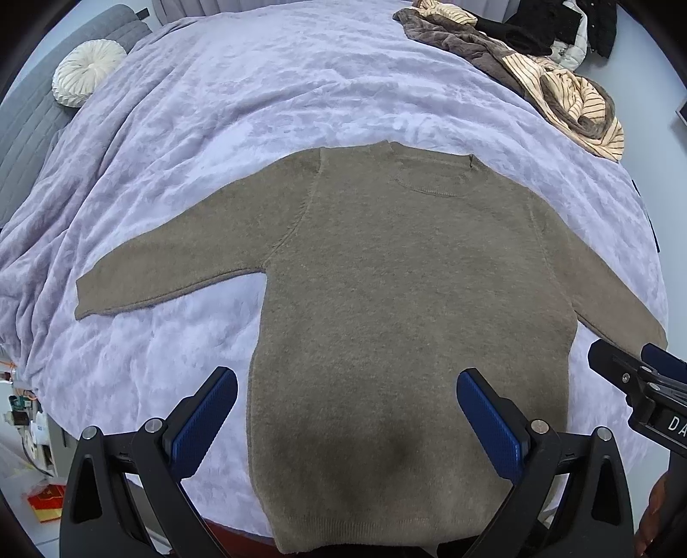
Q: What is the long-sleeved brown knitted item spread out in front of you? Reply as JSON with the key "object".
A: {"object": "sweater"}
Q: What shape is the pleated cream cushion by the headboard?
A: Round
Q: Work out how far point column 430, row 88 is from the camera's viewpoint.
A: Maybe 14.8 inches.
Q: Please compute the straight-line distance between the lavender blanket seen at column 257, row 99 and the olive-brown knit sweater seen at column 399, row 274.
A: It comes to 17.0 inches.
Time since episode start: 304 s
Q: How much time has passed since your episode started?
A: 304 seconds have passed since the episode started.
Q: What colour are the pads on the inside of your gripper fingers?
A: Dark blue
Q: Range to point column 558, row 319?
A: Estimated at 10.7 inches.
